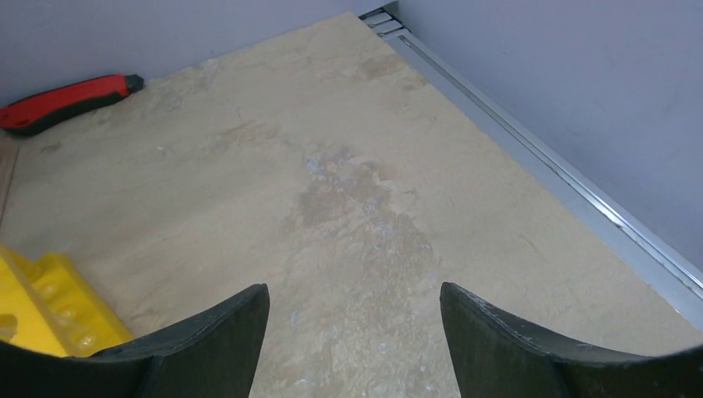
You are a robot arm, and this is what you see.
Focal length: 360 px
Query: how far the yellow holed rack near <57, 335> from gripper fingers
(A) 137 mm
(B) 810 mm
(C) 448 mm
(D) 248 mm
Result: A
